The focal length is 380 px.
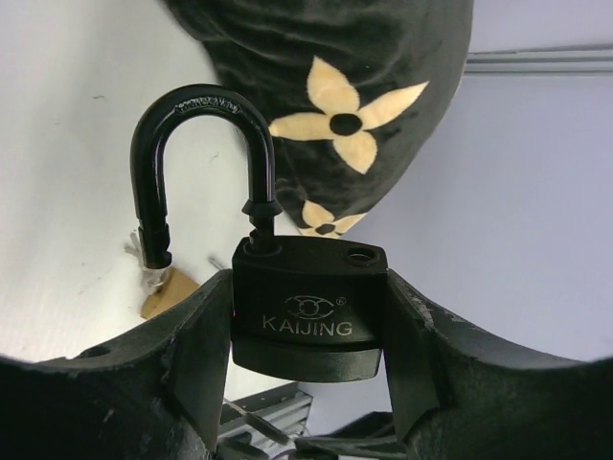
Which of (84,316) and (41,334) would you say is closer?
(41,334)

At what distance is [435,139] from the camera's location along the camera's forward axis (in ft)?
2.478

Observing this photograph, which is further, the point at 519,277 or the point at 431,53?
the point at 519,277

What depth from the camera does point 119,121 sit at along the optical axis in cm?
31.4

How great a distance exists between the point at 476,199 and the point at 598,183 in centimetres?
18.8

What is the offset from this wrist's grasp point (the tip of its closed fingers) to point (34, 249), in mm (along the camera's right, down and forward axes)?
(-206, -4, 128)

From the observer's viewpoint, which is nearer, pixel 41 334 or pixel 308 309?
pixel 308 309

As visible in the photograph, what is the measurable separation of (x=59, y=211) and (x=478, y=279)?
2.075ft

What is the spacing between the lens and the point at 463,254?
0.688 m

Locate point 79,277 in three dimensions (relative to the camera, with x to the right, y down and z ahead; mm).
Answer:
(-196, 40, 310)

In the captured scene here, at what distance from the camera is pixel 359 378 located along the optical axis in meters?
0.137

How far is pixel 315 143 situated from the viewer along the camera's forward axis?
16.40 inches

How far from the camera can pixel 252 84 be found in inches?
14.61

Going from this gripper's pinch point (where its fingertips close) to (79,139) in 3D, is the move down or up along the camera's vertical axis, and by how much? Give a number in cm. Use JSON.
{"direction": "up", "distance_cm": 8.9}

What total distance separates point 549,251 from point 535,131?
0.220 meters

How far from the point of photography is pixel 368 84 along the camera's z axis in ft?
1.151

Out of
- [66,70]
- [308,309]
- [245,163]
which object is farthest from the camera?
[245,163]

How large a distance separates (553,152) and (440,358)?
72.2 centimetres

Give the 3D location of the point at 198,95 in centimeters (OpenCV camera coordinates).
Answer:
(-3.0, -3.6, 9.9)

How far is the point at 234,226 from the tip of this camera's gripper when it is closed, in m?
0.329

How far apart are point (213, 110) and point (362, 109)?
11.73 inches

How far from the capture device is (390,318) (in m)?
0.119

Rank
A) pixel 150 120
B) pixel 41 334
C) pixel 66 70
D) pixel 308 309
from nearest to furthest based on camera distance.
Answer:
pixel 150 120 < pixel 308 309 < pixel 66 70 < pixel 41 334

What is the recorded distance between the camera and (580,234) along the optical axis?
61.1 cm

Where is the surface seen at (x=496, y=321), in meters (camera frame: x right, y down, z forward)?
(0.318, 0.159, 0.641)

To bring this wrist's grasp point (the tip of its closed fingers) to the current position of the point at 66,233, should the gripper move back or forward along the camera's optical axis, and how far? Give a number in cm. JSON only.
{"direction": "forward", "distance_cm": 14.5}

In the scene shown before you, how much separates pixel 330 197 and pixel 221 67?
21.1cm
